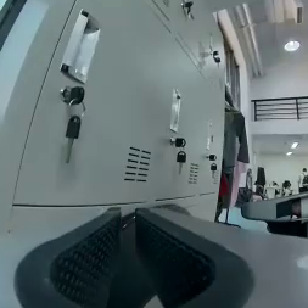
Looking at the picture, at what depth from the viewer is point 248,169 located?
5760 millimetres

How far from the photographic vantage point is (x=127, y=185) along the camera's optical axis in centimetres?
31.2

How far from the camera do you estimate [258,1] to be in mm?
3534

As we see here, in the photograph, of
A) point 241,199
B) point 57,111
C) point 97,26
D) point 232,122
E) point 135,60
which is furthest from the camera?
point 241,199

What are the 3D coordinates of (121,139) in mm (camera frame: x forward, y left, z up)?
(289, 52, 23)

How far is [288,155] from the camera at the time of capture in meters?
5.623

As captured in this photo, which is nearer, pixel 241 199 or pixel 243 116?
pixel 243 116

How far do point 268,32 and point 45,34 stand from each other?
21.727ft

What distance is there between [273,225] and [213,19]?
96.8 cm

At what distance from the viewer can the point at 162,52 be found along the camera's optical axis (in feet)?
1.240

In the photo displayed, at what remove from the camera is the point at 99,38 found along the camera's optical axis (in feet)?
0.740

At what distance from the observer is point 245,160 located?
1720 mm

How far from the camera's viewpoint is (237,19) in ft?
12.924

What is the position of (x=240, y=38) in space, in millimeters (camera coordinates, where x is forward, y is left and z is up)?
(4628, -2688, 3274)

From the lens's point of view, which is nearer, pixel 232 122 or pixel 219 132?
pixel 219 132

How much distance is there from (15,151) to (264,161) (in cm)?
720.8

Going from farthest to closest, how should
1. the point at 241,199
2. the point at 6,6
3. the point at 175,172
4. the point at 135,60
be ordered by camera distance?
the point at 241,199 > the point at 6,6 > the point at 175,172 > the point at 135,60

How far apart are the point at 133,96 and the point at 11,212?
0.808ft

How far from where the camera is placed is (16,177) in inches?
6.25

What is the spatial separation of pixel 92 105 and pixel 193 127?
38.0cm

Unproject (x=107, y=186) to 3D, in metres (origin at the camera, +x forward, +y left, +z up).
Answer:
(0.274, 0.069, -0.051)

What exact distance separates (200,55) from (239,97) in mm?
5885

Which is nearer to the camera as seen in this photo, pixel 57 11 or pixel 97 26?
pixel 57 11
